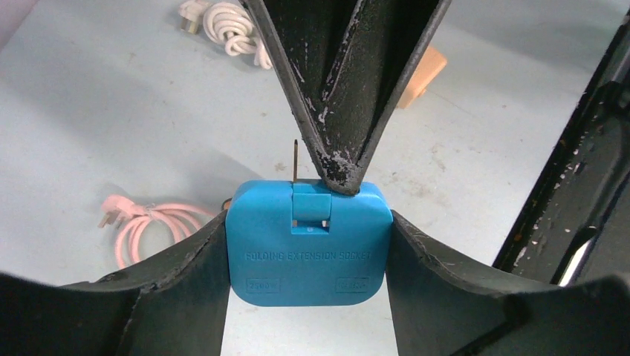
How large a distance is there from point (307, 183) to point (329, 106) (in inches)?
1.21

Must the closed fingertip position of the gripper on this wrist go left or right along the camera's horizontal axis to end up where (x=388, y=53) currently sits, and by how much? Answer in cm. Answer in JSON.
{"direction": "right", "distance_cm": 2.6}

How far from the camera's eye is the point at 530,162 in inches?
14.55

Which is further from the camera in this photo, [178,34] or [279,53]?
[178,34]

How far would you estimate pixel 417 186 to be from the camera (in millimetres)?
375

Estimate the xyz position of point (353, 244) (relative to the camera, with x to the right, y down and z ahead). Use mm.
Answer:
(14, 25, 123)

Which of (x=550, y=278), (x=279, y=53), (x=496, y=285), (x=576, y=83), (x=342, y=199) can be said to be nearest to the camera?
(x=496, y=285)

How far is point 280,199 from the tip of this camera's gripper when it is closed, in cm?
3.6

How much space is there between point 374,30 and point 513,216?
13.61 inches

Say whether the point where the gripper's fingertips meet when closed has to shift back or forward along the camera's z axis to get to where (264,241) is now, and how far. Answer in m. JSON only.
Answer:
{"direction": "back", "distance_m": 0.030}

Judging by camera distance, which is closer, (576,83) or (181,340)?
(181,340)

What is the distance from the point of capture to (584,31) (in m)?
0.388

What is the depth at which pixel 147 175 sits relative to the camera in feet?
1.325

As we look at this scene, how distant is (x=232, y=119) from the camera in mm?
406

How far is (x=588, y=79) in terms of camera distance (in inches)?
14.92

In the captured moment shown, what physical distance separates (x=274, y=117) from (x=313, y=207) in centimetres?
30.2

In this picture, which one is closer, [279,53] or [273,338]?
[279,53]

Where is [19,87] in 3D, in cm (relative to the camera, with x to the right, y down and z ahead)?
(-41.2, -12.7, 43.8)

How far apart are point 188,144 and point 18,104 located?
254 millimetres

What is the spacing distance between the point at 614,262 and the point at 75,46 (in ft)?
2.360

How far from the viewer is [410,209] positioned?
14.64 inches

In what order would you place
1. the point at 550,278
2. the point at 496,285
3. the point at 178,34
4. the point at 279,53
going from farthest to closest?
the point at 178,34
the point at 550,278
the point at 279,53
the point at 496,285

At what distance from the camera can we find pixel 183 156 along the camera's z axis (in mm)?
404

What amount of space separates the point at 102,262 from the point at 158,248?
7.4cm

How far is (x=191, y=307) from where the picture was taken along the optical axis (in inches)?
3.35

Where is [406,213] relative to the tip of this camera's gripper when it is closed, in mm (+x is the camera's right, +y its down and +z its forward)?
(107, 23, 222)

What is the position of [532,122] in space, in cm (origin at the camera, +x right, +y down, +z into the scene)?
(25.6, -6.8, 37.6)
